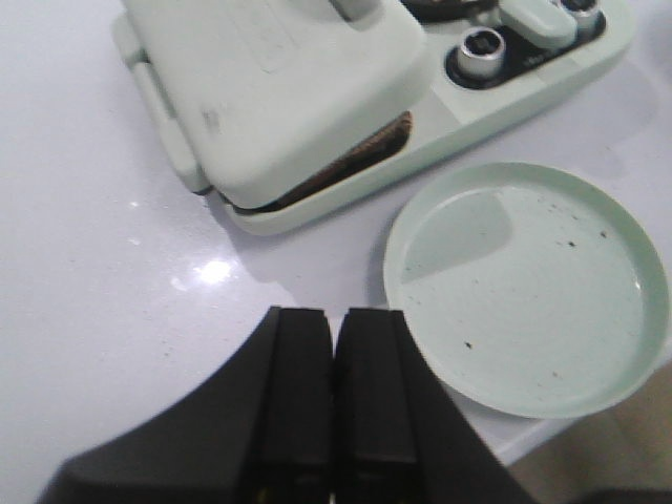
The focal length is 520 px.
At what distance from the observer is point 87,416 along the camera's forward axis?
361 millimetres

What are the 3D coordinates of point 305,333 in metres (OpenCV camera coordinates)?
(-0.006, 0.021, 0.104)

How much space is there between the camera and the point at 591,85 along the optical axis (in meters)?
0.448

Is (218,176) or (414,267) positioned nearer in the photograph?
(218,176)

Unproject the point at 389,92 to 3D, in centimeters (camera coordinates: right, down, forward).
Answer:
(3.1, -8.3, 31.1)

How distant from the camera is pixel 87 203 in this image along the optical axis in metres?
0.448

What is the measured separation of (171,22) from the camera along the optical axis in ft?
1.251

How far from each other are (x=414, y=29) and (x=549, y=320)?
21.0cm

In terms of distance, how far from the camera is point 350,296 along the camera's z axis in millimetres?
382

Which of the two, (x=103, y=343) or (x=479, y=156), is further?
(x=479, y=156)

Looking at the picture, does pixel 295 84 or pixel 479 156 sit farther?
pixel 479 156

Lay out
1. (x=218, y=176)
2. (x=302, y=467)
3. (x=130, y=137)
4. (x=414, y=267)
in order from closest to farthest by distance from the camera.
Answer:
(x=302, y=467), (x=218, y=176), (x=414, y=267), (x=130, y=137)

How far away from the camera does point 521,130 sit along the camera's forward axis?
0.433 m

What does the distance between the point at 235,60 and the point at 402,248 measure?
0.177m

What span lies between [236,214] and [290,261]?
0.067 m

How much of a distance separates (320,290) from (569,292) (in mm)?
175

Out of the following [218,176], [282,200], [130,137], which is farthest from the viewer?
[130,137]

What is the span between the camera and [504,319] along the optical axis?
0.357 metres

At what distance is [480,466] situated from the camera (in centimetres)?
7.0

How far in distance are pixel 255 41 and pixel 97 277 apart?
222 millimetres

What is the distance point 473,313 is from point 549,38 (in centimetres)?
19.2

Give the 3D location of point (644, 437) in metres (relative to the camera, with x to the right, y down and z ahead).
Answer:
(0.563, 0.378, 0.957)

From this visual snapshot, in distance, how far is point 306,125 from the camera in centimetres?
31.3
